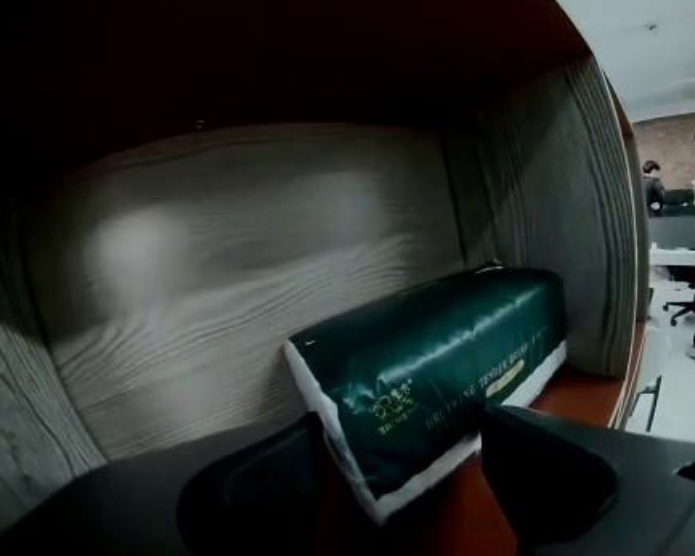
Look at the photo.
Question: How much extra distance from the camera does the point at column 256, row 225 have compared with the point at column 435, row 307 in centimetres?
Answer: 3.3 cm farther.

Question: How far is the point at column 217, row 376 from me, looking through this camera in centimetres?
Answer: Depth: 12.8 cm.

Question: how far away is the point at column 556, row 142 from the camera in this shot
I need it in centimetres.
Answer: Maybe 9.9 cm.

